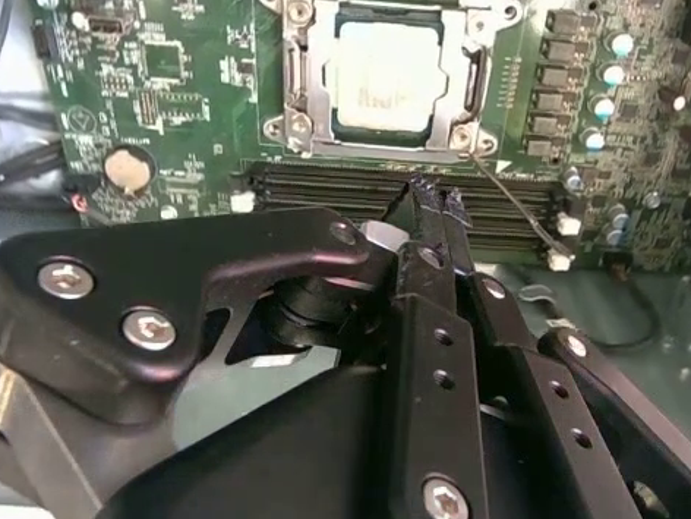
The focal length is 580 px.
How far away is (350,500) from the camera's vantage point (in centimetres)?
6.6

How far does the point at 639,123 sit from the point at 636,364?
103mm

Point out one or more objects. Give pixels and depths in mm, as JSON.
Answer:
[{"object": "cpu cover", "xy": [308, 65], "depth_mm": 233}]

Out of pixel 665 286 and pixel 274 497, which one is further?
pixel 665 286

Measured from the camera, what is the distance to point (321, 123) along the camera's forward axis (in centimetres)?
24.6

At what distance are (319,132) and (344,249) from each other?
0.15 meters

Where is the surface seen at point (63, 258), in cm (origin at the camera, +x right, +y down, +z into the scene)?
(-3.5, 0.0, 7.5)

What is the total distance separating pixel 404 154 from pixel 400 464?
20.5 centimetres

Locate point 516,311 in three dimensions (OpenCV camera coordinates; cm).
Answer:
(3.5, 1.1, 11.8)

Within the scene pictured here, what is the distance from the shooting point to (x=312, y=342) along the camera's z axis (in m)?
0.11

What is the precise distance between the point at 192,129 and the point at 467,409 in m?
0.21

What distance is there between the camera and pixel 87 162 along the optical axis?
0.894 ft

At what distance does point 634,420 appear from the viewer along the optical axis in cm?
9.8

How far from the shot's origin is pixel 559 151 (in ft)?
0.83

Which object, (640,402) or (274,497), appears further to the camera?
(640,402)

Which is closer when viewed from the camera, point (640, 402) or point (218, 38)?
point (640, 402)

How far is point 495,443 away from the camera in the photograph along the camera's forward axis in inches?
3.29

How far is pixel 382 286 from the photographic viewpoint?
11.6 centimetres
